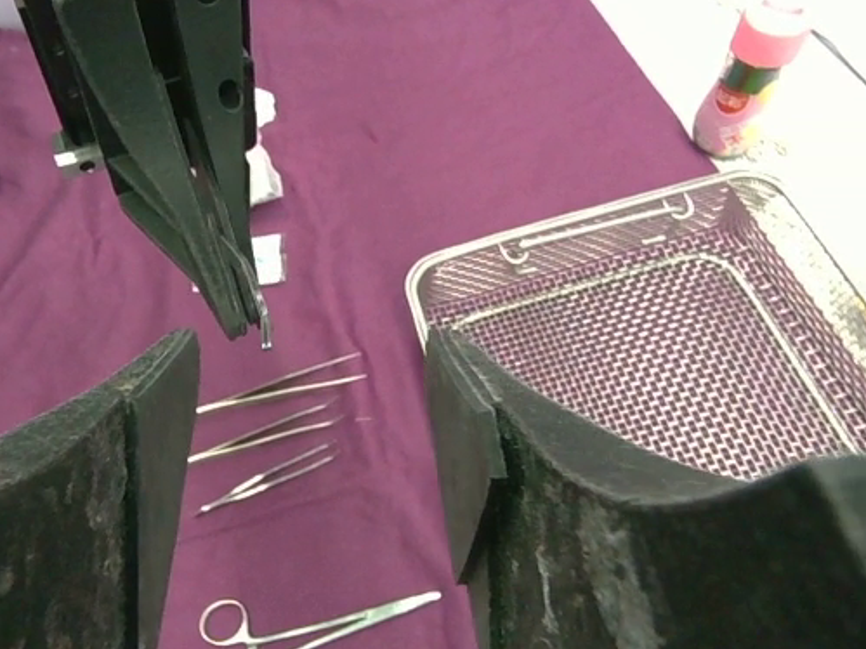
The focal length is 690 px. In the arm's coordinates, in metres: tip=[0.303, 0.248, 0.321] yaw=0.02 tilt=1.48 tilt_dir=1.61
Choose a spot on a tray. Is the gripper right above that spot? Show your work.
Tray: at (684, 314)
Where the gripper would land: (397, 573)
Offset right in the image: about 0.202 m
Offset up in the image: about 0.151 m
Image right, in the arm's axes = (cos(yaw), sin(yaw)) = (cos(0.02), sin(0.02)) = (1.000, 0.020)
Image up, in the arm's axes = (-sin(yaw), cos(yaw)) = (-0.020, 1.000)
Move = offset right * image right + offset up * image up = 0.202 * (1.000, 0.020) + 0.151 * (-0.020, 1.000) = (0.199, 0.155) m
Target = tip + move = (0.303, 0.248) + (0.199, 0.155) = (0.502, 0.403) m
Length of the move = sqrt(0.199^2 + 0.155^2) = 0.252 m
Lined up (within 0.02 m)? 0.252 >= 0.02, so no
